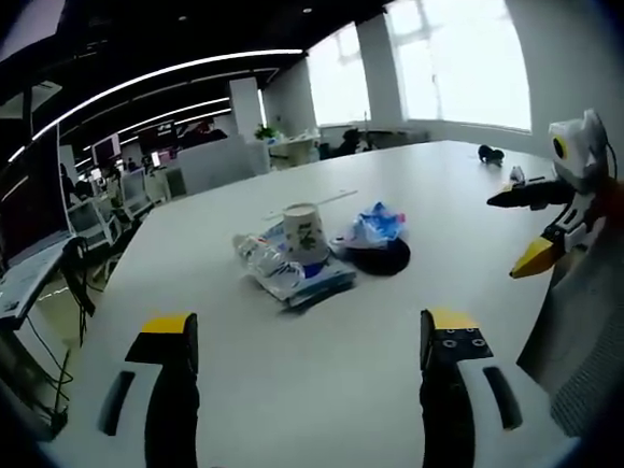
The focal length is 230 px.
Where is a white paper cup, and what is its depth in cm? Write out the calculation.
Location: (307, 243)
Opposite edges: (286, 238), (322, 230)
Size in the image = √((322 - 286)² + (238 - 230)²) = 37 px
Physical size ≈ 5.5 cm
Depth = focal length × physical size / size in the image = 230 × 5.5 / 37 = 34.2 cm
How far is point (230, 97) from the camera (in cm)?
497.4
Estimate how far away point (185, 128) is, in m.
5.026
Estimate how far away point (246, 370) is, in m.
0.199
